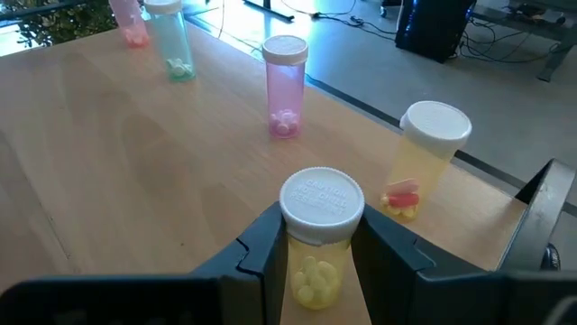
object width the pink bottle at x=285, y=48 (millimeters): 22
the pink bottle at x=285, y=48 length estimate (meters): 0.065
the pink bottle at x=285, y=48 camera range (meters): 0.162
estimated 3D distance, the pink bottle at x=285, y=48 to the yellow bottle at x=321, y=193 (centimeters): 10.3
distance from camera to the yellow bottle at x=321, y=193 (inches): 3.6
